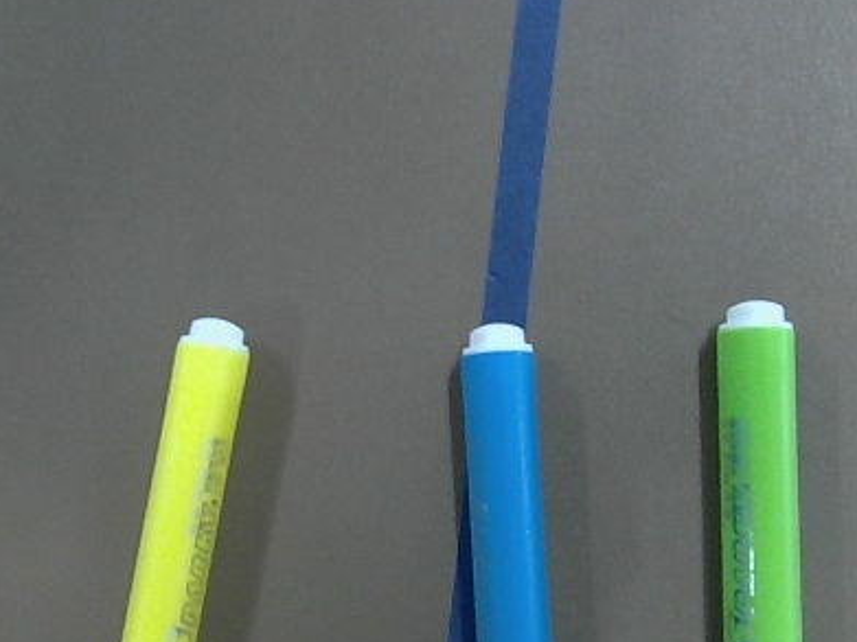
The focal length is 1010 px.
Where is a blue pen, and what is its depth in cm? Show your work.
Position in the image: (498, 362)
Edge pixels: (473, 587), (546, 583)
Apparent span = √((546 − 473)² + (587 − 583)²) = 73 px
Actual span ≈ 1.5 cm
Depth = focal length × actual span ÷ apparent span = 1010 × 1.5 ÷ 73 = 20.8 cm
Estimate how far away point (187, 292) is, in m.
0.230
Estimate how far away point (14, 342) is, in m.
0.232
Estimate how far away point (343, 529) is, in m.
0.221
